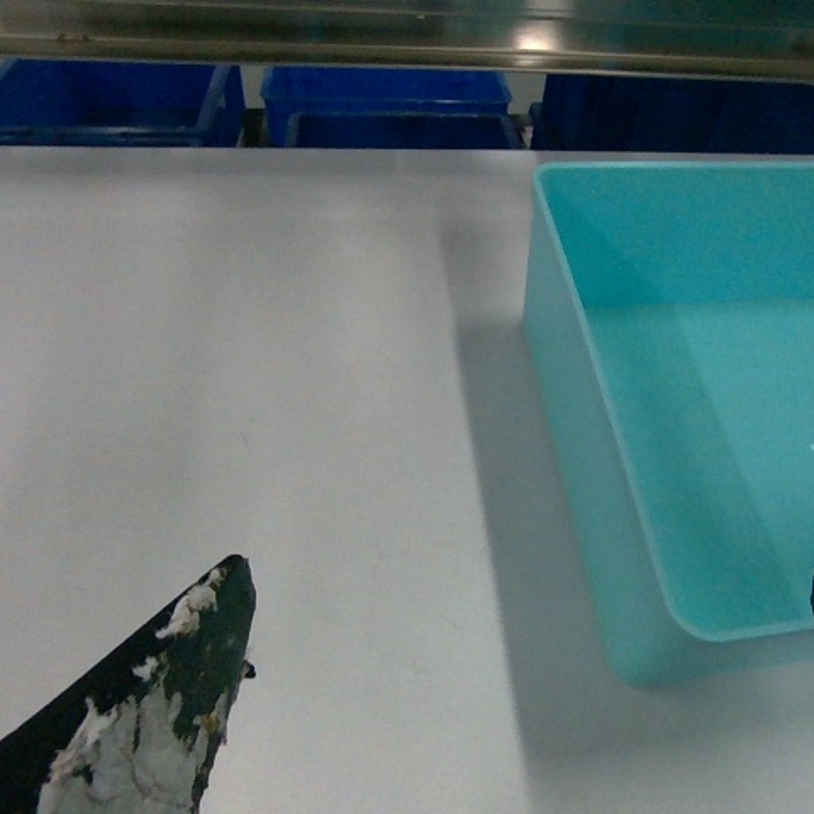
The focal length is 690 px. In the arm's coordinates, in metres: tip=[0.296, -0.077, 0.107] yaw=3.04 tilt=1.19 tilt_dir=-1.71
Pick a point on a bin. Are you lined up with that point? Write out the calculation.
Bin: pixel (772, 409)
Where the gripper would land if lowered vertically: (458, 802)
Gap right in the picture ≈ 0.179 m
Gap up in the picture ≈ 0.199 m
Picture right, in the arm's axes = (cos(yaw), sin(yaw)) = (cos(3.04), sin(3.04)) = (-0.995, 0.101)
Picture up, in the arm's axes = (-sin(yaw), cos(yaw)) = (-0.101, -0.995)
Move = gap right × picture right + gap up × picture up = 0.179 × (-0.995, 0.101) + 0.199 × (-0.101, -0.995) = (-0.198, -0.180) m
Goal = tip + move = (0.296, -0.077) + (-0.198, -0.180) = (0.098, -0.257) m
Distance to move = √((-0.198)² + (-0.180)²) = 0.268 m
Lined up (within 0.02 m)? 0.268 ≥ 0.02, so no
